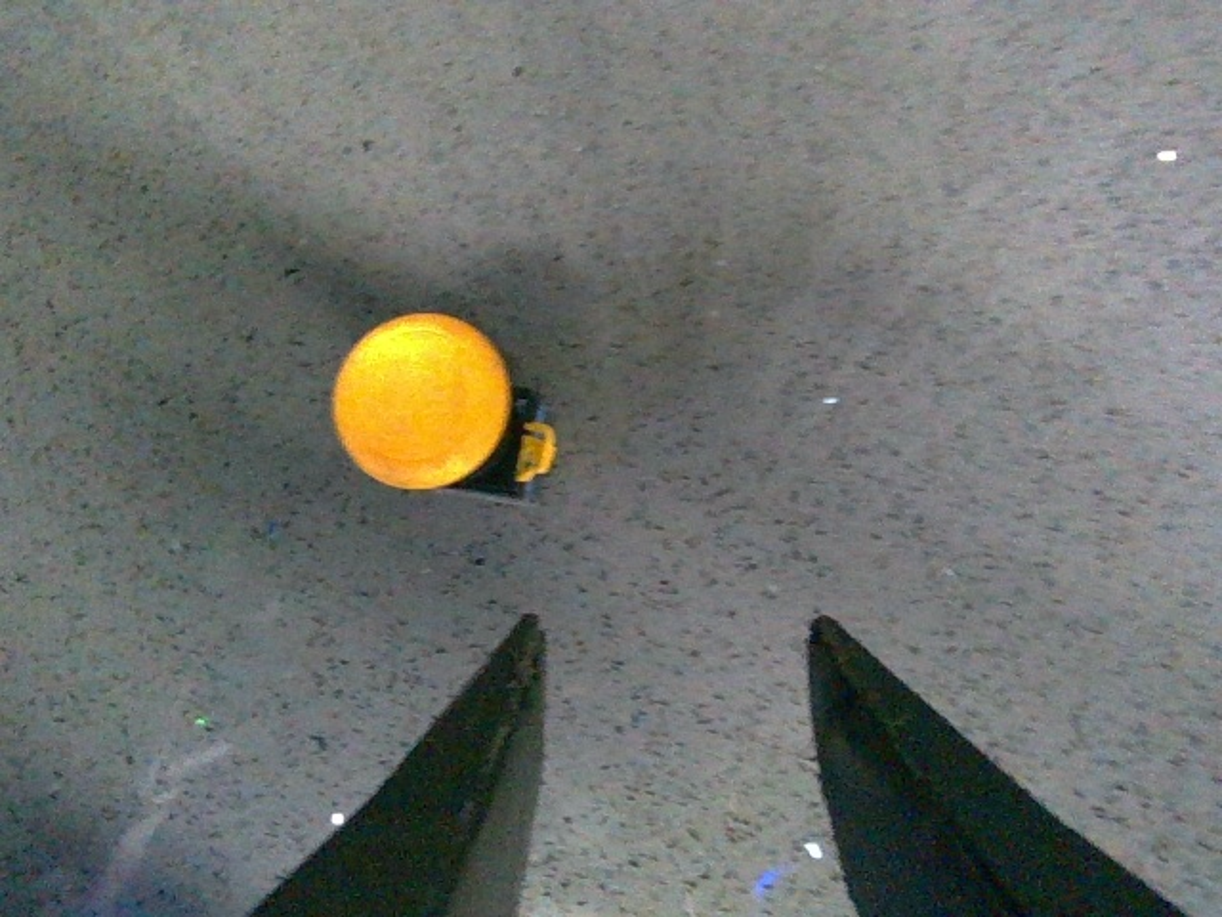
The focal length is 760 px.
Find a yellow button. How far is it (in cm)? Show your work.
Location: (422, 405)
Endpoints: (333, 401), (510, 401)
Span in pixels = 510 - 333 = 177 px
True span ≈ 3.7 cm
Distance = focal length · true span / span in pixels = 760 · 3.7 / 177 = 15.9 cm
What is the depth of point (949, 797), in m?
0.068
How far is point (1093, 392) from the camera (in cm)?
21.5
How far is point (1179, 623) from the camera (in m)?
0.204
